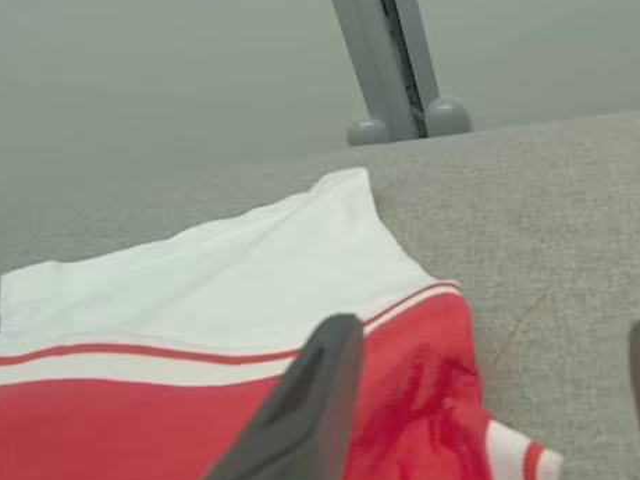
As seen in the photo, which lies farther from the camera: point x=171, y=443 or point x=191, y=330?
point x=191, y=330
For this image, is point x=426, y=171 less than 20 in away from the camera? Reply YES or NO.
YES
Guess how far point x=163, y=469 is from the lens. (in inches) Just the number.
6.6
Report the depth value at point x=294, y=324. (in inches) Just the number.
8.0
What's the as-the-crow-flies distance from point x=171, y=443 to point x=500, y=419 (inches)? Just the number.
3.1
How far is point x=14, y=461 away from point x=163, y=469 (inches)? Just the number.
1.5
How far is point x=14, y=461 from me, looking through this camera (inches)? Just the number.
7.2
